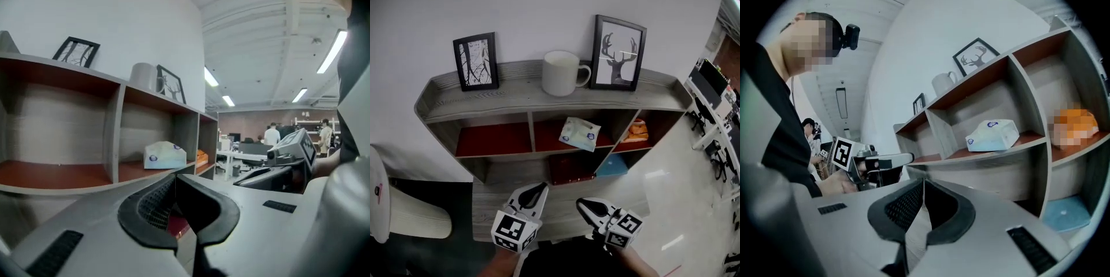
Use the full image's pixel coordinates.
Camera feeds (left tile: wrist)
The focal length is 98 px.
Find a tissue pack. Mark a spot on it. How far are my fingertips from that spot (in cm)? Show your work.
Where the fingertips would meet: pixel (180, 171), depth ≈ 11.0 cm
Tissue pack: pixel (165, 155), depth ≈ 28.2 cm
Forward = object depth − fingertip depth = 28.2 − 11.0 = 17.2 cm
Right of the fingertips ≈ -3.1 cm
Down from the fingertips ≈ 3.1 cm
Total distance = √(forward² + right² + down²) = √(17.2² + (-3.1)² + 3.1²) = 17.7 cm
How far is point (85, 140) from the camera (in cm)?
22.0
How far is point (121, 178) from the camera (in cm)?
19.0
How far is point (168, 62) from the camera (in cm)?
45.3
